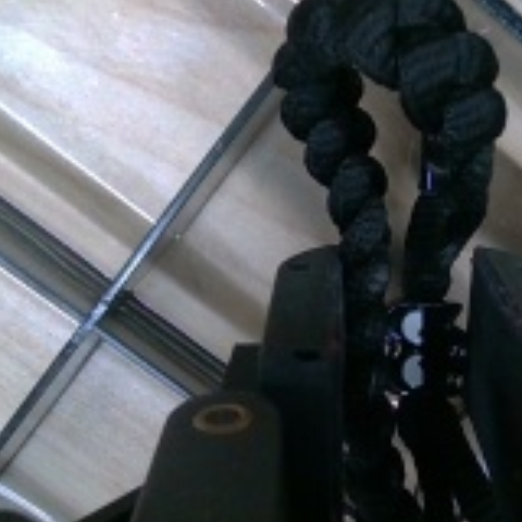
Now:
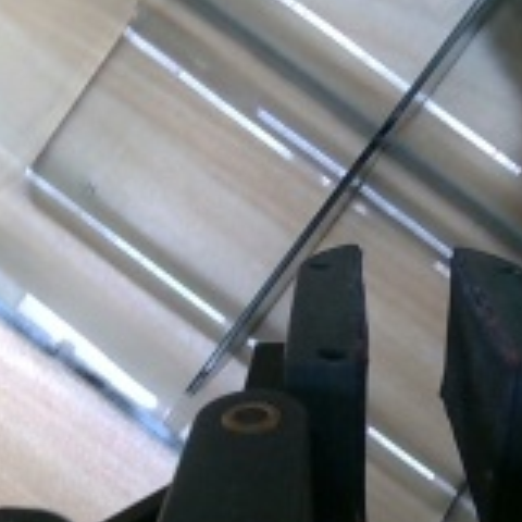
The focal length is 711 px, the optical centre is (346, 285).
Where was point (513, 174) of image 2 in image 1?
hidden
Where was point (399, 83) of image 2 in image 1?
[160, 196]
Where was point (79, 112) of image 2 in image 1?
out of view
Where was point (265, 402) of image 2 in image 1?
on the gripper
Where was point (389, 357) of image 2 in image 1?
hidden
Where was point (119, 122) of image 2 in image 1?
out of view
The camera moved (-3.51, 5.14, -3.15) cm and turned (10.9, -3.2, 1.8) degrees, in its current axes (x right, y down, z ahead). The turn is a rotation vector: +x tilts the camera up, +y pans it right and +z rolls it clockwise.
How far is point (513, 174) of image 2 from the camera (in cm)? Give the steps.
Match in image 1: hidden, so can't triangulate
Depth by eye ~ 15.0 cm
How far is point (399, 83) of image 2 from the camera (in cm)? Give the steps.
Match in image 1: (160, 196)
Lens distortion: small
Corrected for the turn = (160, 196) rotated by (-10.9, 3.2, -1.8) degrees = (202, 337)
Shift in y = 337 - 83 = 254 px
Pixels from centre = 337 - 285 = 52 px
Depth = (focal length * move down - pixels from centre * move ahead) / shift = (711 * 5.14 - 52 * (-3.15)) / 254 = (3654.54 - (-163.8)) / 254 = 3818.34 / 254 = 15.0 cm
